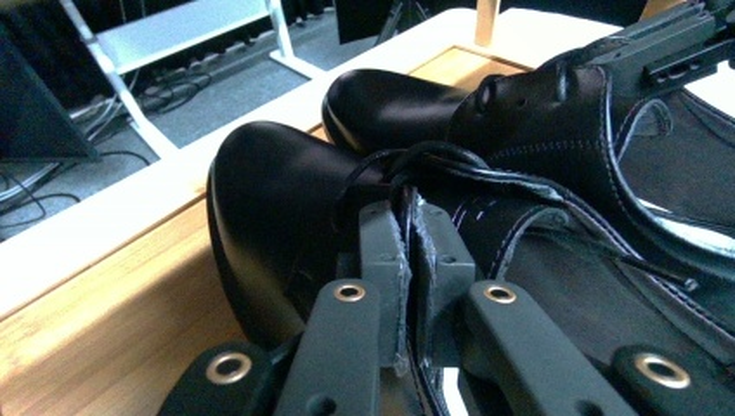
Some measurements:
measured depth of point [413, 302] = 8.3 cm.
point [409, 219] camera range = 9.5 cm.
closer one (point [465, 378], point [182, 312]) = Point [465, 378].
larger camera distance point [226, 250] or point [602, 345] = Point [226, 250].
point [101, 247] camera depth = 24.7 cm.
